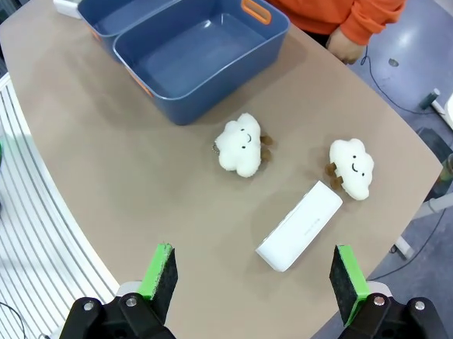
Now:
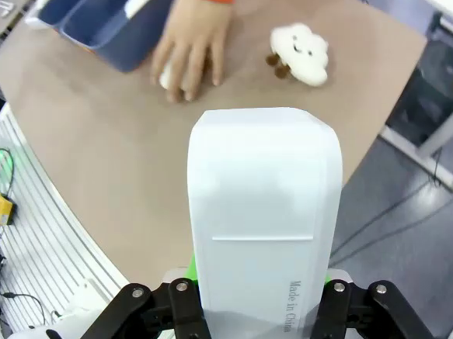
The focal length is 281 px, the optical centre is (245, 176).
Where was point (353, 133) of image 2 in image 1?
[374, 245]
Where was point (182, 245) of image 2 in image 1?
[223, 316]
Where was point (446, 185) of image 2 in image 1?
[401, 253]
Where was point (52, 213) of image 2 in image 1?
[45, 229]
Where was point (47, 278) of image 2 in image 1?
[32, 294]
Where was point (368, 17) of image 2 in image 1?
[405, 137]
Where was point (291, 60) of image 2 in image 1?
[346, 175]
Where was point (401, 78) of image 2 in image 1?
[417, 202]
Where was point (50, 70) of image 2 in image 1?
[76, 76]
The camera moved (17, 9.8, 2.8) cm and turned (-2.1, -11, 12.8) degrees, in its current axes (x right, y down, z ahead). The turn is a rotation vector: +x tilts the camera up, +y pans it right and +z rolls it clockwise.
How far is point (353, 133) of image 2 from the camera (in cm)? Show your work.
Same point in image 1: (374, 245)
Lens distortion: too large to triangulate
Depth by eye ≈ 35.4 cm
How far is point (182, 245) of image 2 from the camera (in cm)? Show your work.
Same point in image 1: (223, 316)
Lens distortion: too large to triangulate
Depth by eye ≈ 36.0 cm
